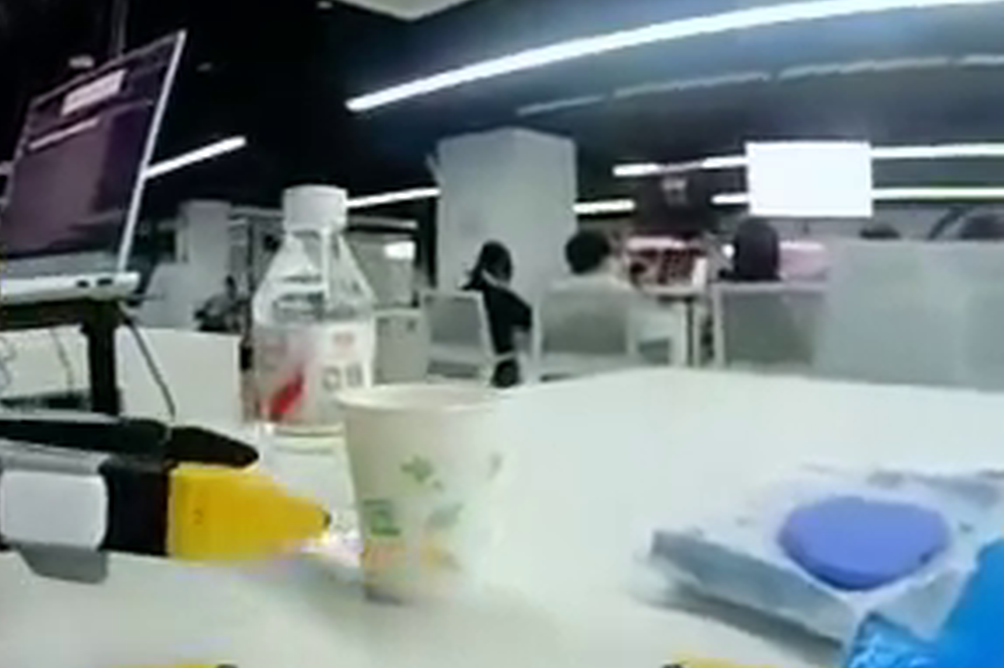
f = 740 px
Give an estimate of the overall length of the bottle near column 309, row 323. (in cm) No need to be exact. I'd guess 11 cm.
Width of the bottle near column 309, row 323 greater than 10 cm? Nope.
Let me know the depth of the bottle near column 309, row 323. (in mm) It's 334 mm away.
